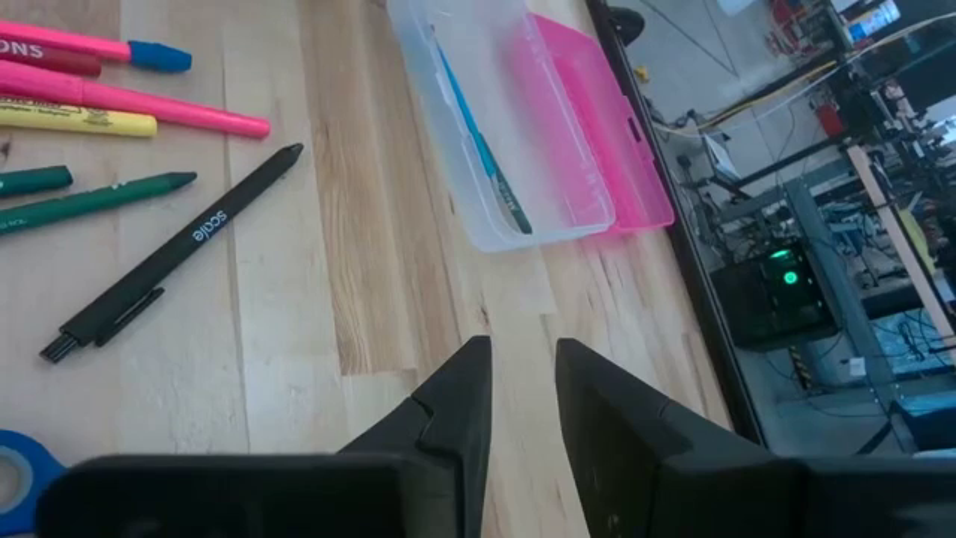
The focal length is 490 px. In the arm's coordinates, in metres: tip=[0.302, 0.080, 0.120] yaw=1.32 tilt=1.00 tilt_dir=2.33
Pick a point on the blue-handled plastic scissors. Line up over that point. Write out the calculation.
Blue-handled plastic scissors: at (24, 453)
Where the gripper would land: (292, 420)
Gap right in the image ~ -0.083 m
Gap up in the image ~ -0.018 m
Image right, in the arm's axes = (cos(yaw), sin(yaw)) = (cos(1.32), sin(1.32)) = (0.248, 0.969)
Image up, in the arm's axes = (-sin(yaw), cos(yaw)) = (-0.969, 0.248)
Move = gap right * image right + gap up * image up = -0.083 * (0.248, 0.969) + (-0.018) * (-0.969, 0.248) = (-0.003, -0.085) m
Goal = tip + move = (0.302, 0.080) + (-0.003, -0.085) = (0.299, -0.005) m
Length of the move = sqrt((-0.003)**2 + (-0.085)**2) = 0.085 m
Lined up to begin with (within 0.02 m)? 0.085 >= 0.02, so no
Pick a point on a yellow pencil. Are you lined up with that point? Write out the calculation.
Yellow pencil: at (24, 112)
Where the gripper would land: (292, 420)
Gap right in the image ~ -0.119 m
Gap up in the image ~ 0.099 m
Image right, in the arm's axes = (cos(yaw), sin(yaw)) = (cos(1.32), sin(1.32)) = (0.248, 0.969)
Image up, in the arm's axes = (-sin(yaw), cos(yaw)) = (-0.969, 0.248)
Move = gap right * image right + gap up * image up = -0.119 * (0.248, 0.969) + 0.099 * (-0.969, 0.248) = (-0.125, -0.091) m
Goal = tip + move = (0.302, 0.080) + (-0.125, -0.091) = (0.177, -0.011) m
Length of the move = sqrt((-0.125)**2 + (-0.091)**2) = 0.155 m
Lined up (within 0.02 m)? 0.155 >= 0.02, so no
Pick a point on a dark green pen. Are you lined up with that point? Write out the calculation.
Dark green pen: at (24, 217)
Where the gripper would land: (292, 420)
Gap right in the image ~ -0.107 m
Gap up in the image ~ 0.059 m
Image right, in the arm's axes = (cos(yaw), sin(yaw)) = (cos(1.32), sin(1.32)) = (0.248, 0.969)
Image up, in the arm's axes = (-sin(yaw), cos(yaw)) = (-0.969, 0.248)
Move = gap right * image right + gap up * image up = -0.107 * (0.248, 0.969) + 0.059 * (-0.969, 0.248) = (-0.084, -0.089) m
Goal = tip + move = (0.302, 0.080) + (-0.084, -0.089) = (0.218, -0.009) m
Length of the move = sqrt((-0.084)**2 + (-0.089)**2) = 0.122 m
Lined up (within 0.02 m)? 0.122 >= 0.02, so no
